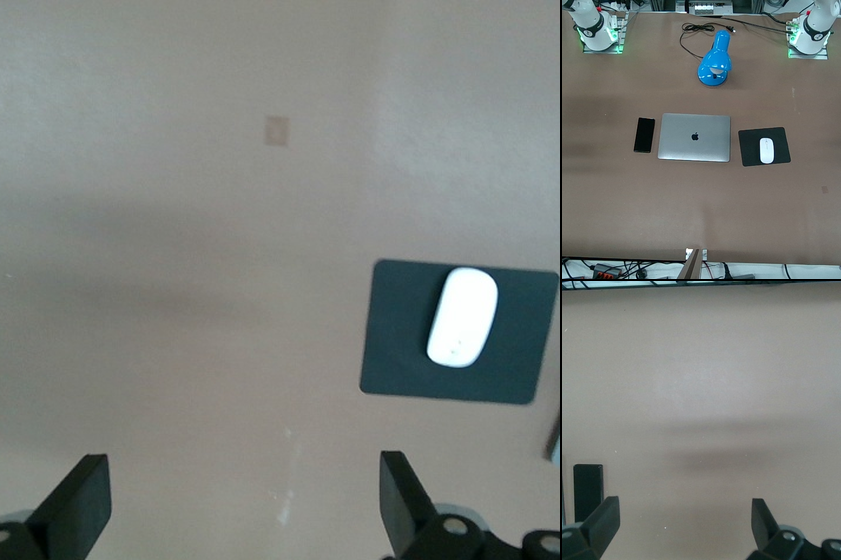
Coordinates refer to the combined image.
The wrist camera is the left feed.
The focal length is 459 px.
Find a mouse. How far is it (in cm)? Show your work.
Position in the image: (461, 316)
Endpoints: (449, 366), (478, 270)
Apparent size = √((478 − 449)² + (366 − 270)²) = 100 px
Real size ≈ 11.4 cm
Depth = focal length × real size / apparent size = 459 × 11.4 / 100 = 52.3 cm
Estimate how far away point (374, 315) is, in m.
0.520
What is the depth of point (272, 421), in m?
0.557
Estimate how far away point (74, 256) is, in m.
0.516
